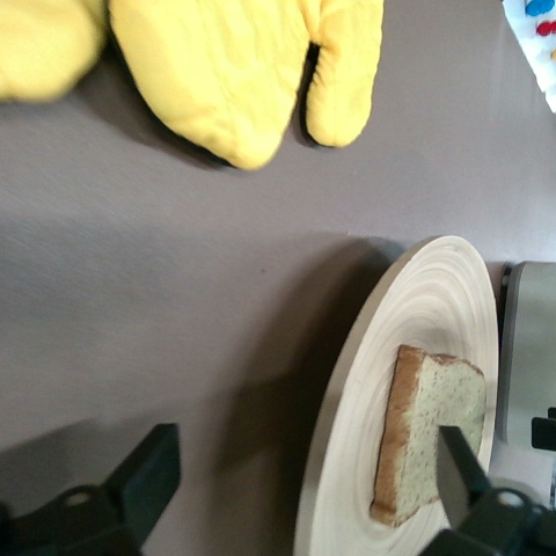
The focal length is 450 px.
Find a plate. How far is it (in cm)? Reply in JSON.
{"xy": [431, 304], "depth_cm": 28.9}
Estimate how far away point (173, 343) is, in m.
0.16
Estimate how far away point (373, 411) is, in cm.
23.2
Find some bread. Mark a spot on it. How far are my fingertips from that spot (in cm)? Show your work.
Where the fingertips would meet: at (307, 452), depth ≈ 16.4 cm
Bread: at (437, 390), depth ≈ 26.6 cm
Ahead = object depth - fingertip depth = 26.6 - 16.4 = 10.2 cm
Right of the fingertips ≈ 7.0 cm
Down from the fingertips ≈ 0.2 cm
Total distance = sqrt(ahead^2 + right^2 + down^2) = sqrt(10.2^2 + 7.0^2 + 0.2^2) = 12.4 cm
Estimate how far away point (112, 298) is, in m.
0.14
